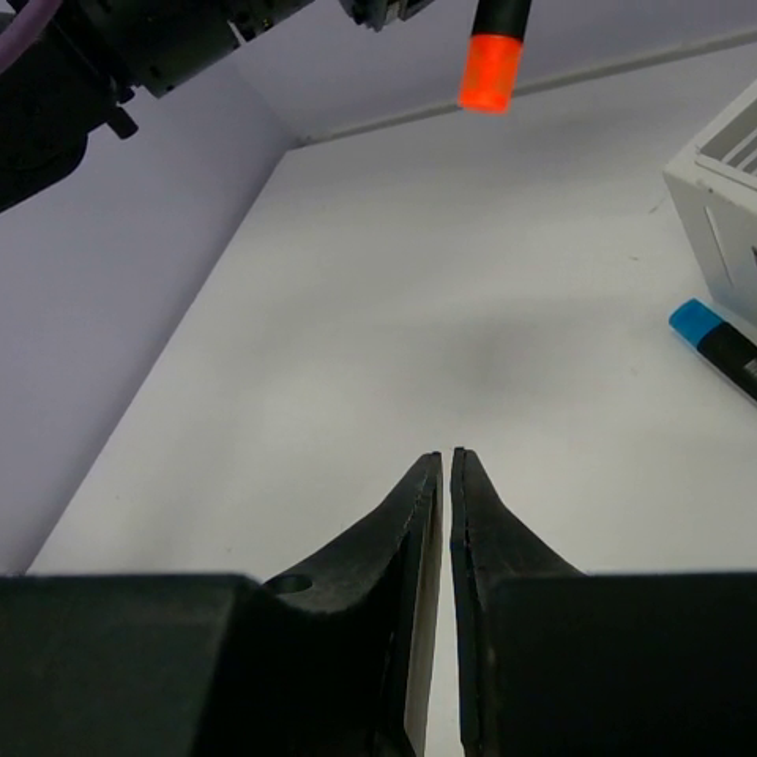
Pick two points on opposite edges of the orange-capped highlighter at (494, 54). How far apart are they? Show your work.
Real size ≈ 2.5 cm
Edge pixels: (469, 49), (520, 59)
Apparent size = sqrt((520 - 469)^2 + (59 - 49)^2) = 52 px
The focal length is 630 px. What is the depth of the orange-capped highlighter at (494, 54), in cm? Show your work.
Depth = focal length * real size / apparent size = 630 * 2.5 / 52 = 30.3 cm
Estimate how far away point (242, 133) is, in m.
0.91
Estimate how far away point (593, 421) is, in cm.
43.5
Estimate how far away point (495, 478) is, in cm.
45.4
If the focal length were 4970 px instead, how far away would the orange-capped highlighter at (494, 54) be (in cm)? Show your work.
Depth = focal length * real size / apparent size = 4970 * 2.5 / 52 = 238.9 cm
